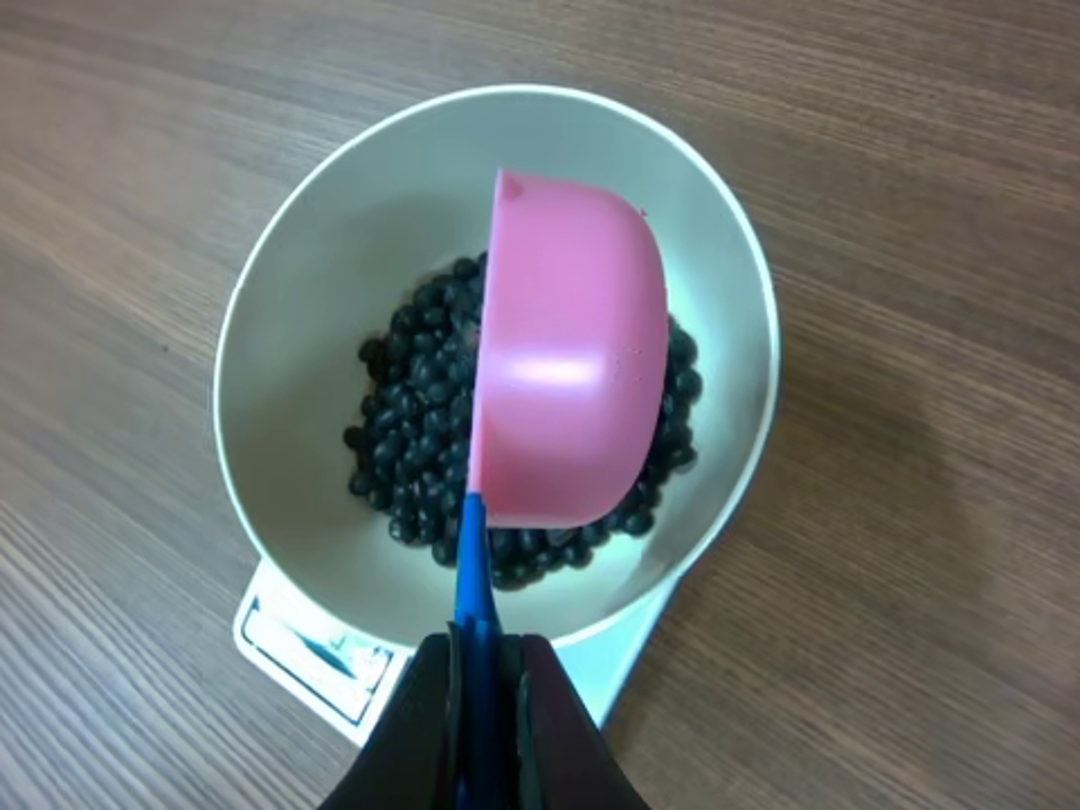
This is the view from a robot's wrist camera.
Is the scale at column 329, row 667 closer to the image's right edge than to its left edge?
no
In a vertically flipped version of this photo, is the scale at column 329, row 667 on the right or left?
left
